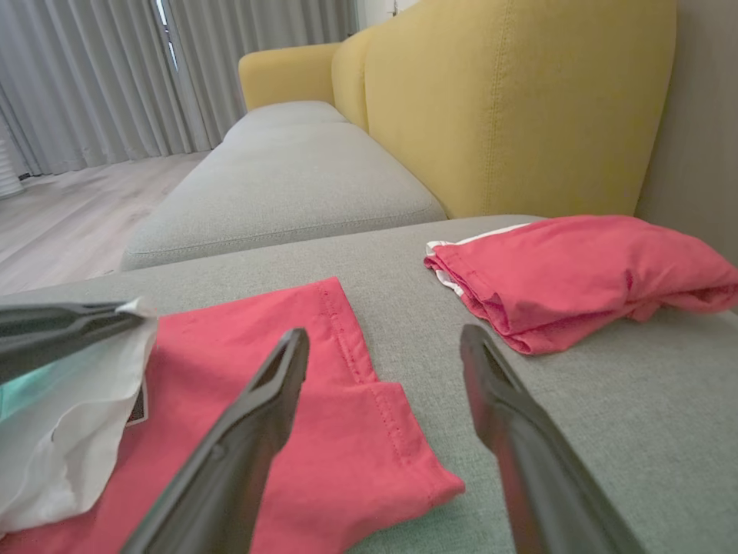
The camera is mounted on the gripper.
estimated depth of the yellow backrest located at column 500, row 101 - 53.6 cm
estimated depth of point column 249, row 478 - 7.2 cm
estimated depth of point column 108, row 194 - 237.0 cm
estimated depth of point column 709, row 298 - 24.8 cm
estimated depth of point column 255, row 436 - 7.7 cm
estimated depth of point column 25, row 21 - 280.7 cm
